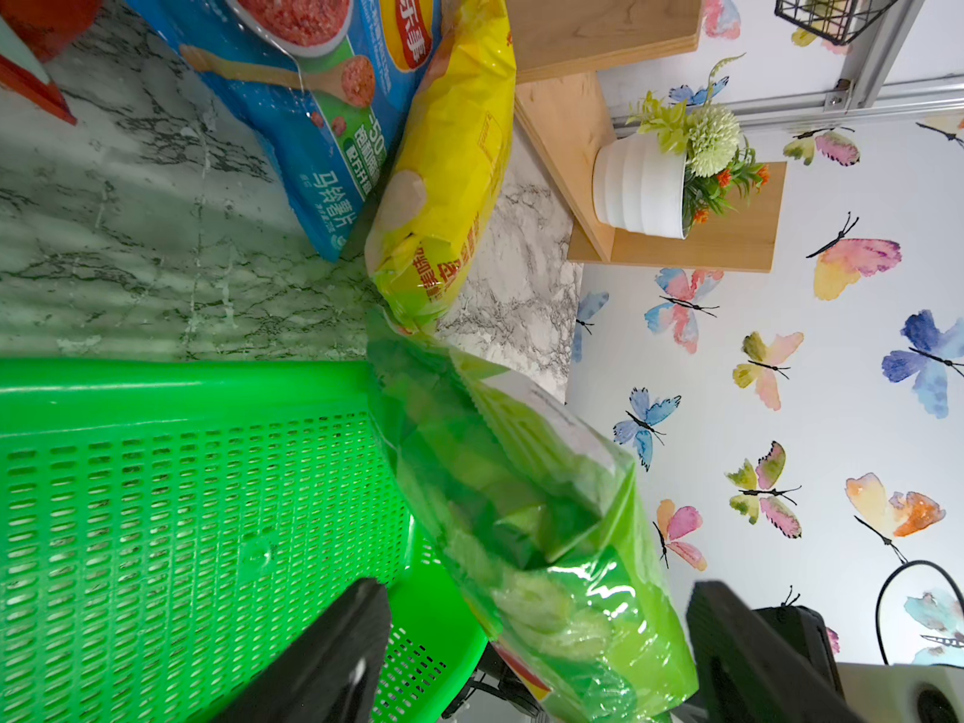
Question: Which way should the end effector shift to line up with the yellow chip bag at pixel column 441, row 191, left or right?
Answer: With the gripper as reference, the yellow chip bag at pixel column 441, row 191 sits to the left.

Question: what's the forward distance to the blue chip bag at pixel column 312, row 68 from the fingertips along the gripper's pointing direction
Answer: Depth-wise, along the approach, the blue chip bag at pixel column 312, row 68 lies in front of the fingers by 16.2 centimeters.

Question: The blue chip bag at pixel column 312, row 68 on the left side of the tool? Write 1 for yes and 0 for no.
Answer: 1

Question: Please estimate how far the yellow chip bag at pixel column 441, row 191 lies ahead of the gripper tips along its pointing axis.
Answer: Along the tool axis, the yellow chip bag at pixel column 441, row 191 sits beyond the tool tip by 20.1 centimeters.

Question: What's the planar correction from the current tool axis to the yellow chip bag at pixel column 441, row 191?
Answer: The sideways and vertical offset from the gripper's axis to the yellow chip bag at pixel column 441, row 191 is 5.7 centimeters left and 6.7 centimeters up.

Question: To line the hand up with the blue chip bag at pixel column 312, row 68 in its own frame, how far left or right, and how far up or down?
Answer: Aligning the claw with the blue chip bag at pixel column 312, row 68 in the end effector's frame takes 10.3 centimeters left and 11.9 centimeters up.

